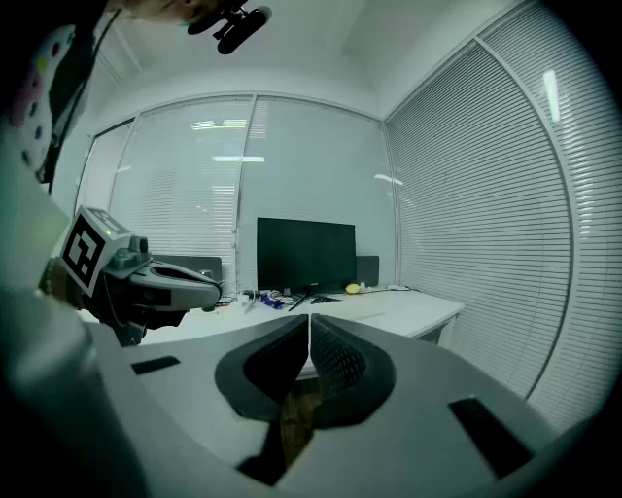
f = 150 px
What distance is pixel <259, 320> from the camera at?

About 57.8 cm.

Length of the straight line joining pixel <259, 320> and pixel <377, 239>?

About 101.1 cm.

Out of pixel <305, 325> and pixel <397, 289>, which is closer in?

Pixel <305, 325>.

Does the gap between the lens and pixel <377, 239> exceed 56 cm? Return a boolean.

True

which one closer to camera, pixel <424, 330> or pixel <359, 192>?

Pixel <424, 330>.

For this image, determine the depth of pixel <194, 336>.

About 39.2 cm.

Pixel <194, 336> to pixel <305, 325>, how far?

About 57.1 cm.

